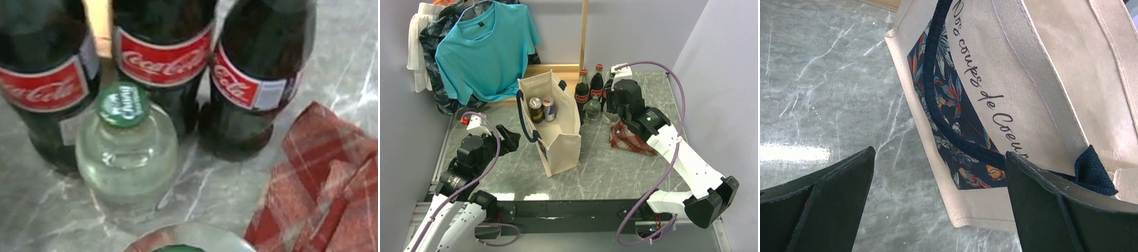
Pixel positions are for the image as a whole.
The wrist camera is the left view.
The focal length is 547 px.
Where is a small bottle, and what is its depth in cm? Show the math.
Position in the image: (123, 148)
Endpoints: (83, 117), (172, 182)
Apparent span = √((172 - 83)² + (182 - 117)²) = 110 px
Actual span ≈ 6.7 cm
Distance from the camera = focal length × actual span / apparent span = 547 × 6.7 / 110 = 33.3 cm
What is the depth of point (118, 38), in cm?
30.1
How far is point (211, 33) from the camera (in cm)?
30.7
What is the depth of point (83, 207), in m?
0.438
